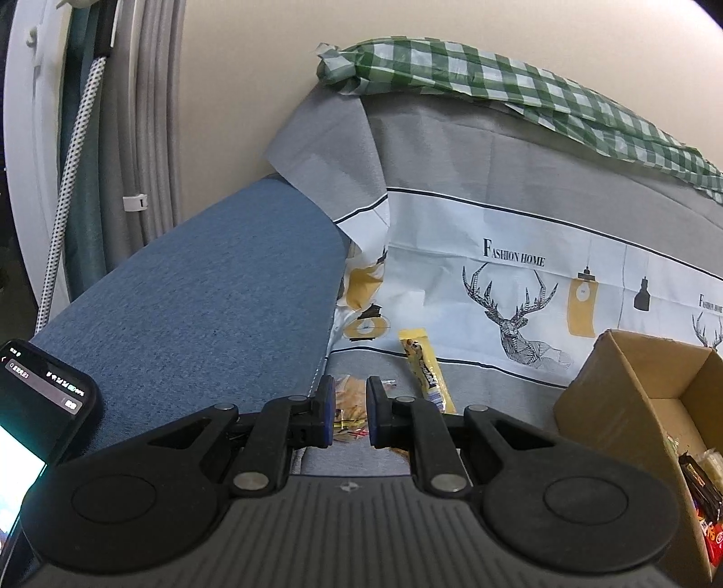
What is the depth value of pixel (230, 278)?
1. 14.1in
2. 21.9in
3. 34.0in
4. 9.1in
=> 4. 9.1in
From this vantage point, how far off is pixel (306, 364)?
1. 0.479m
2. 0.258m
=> 2. 0.258m
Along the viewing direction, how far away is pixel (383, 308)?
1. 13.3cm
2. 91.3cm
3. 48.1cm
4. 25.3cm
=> 3. 48.1cm
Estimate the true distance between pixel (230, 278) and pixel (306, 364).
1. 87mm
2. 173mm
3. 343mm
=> 1. 87mm
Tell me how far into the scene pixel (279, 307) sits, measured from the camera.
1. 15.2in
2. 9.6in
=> 2. 9.6in
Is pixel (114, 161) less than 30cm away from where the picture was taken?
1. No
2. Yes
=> 1. No
